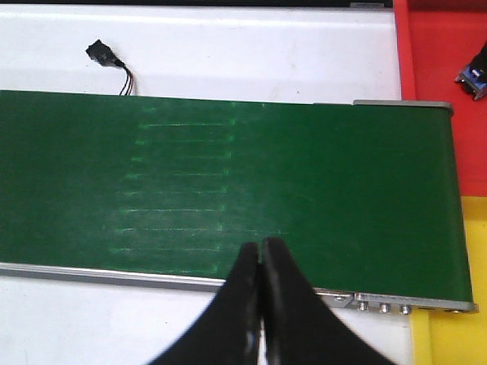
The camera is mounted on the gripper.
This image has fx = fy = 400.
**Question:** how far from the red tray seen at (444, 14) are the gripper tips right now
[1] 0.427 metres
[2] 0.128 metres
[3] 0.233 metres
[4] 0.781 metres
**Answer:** [1]

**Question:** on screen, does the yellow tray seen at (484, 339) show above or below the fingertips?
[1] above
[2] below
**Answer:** [2]

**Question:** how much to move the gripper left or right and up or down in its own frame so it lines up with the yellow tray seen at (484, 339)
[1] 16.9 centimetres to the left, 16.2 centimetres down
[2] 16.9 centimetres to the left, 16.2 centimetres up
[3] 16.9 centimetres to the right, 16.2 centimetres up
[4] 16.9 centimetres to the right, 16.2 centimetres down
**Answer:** [4]

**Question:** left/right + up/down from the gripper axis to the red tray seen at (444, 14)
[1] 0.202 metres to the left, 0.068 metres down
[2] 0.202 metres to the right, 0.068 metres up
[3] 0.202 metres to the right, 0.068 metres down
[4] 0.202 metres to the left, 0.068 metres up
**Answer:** [2]

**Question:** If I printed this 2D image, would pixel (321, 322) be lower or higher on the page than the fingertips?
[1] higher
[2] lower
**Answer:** [2]

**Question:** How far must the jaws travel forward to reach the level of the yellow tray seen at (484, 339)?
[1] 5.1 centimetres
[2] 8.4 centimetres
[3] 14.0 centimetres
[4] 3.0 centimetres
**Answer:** [3]

